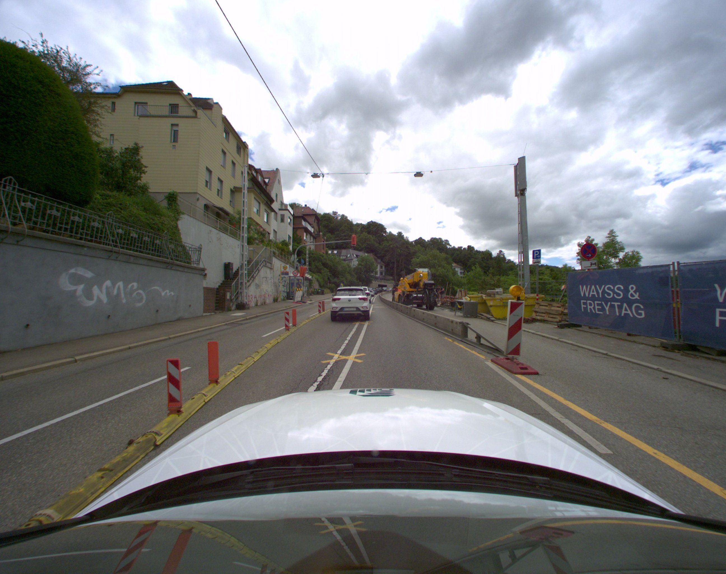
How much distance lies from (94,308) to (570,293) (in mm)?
15609

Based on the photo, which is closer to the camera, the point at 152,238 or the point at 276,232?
the point at 152,238

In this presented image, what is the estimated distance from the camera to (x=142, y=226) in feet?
35.8

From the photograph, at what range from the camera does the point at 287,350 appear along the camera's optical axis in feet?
21.9

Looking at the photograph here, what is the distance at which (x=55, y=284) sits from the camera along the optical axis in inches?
288

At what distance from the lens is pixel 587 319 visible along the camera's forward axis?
29.3ft

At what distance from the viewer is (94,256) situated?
326 inches

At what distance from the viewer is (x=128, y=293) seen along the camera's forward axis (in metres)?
9.48

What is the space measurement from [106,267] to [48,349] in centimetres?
299

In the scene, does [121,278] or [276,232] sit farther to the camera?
[276,232]

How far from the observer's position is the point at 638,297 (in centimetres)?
713

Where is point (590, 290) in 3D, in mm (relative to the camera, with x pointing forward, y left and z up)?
(8646, -7079, -169)

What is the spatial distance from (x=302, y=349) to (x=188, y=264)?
906 cm

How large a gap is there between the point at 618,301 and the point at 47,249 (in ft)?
50.9

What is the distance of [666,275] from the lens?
6479 mm

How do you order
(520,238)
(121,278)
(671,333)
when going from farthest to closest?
1. (520,238)
2. (121,278)
3. (671,333)

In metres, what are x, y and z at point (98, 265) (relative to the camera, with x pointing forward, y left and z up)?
(8.41, 8.35, 0.61)

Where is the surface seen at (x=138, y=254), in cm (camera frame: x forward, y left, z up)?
(967, 818, 108)

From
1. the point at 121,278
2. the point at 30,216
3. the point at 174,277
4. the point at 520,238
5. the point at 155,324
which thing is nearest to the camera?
the point at 30,216

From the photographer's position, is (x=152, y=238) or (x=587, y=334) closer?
(x=587, y=334)

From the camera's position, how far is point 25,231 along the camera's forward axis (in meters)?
6.57

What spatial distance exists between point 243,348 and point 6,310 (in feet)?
17.7

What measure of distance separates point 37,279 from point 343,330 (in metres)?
8.18
